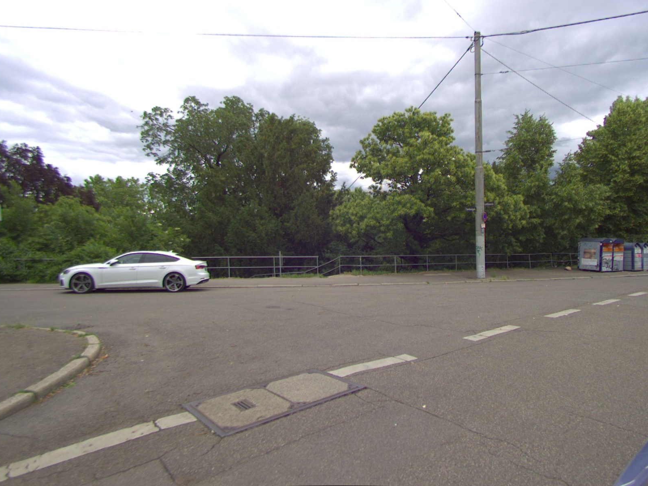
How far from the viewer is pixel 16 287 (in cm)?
1506

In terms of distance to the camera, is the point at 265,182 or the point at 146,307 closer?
the point at 146,307

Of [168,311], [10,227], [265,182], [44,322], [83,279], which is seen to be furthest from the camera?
[265,182]

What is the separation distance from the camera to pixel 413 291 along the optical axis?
42.3 ft

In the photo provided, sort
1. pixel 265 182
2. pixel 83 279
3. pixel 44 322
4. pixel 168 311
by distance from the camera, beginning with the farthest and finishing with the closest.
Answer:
pixel 265 182, pixel 83 279, pixel 168 311, pixel 44 322

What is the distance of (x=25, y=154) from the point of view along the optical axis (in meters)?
32.7

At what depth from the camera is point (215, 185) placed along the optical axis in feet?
79.5

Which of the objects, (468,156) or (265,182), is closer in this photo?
(468,156)

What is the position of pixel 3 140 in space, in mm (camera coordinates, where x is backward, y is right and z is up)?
(-33868, -26191, 8105)

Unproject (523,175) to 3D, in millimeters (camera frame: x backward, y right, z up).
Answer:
(-24722, 12512, 4108)

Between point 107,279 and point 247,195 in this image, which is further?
point 247,195

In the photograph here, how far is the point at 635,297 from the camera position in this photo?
10.9m

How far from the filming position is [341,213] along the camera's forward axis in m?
22.7

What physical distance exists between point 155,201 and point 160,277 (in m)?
54.6

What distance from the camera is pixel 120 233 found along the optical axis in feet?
61.2

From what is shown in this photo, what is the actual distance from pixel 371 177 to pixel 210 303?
55.3 ft

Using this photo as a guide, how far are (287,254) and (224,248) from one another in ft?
14.4

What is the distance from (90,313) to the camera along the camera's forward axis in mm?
9384

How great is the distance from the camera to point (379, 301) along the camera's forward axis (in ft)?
34.2

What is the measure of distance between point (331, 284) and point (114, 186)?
58479mm

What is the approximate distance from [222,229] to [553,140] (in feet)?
73.5

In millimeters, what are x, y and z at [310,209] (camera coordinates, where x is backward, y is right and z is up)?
(-22654, -768, 1835)

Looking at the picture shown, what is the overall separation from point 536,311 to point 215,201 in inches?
763
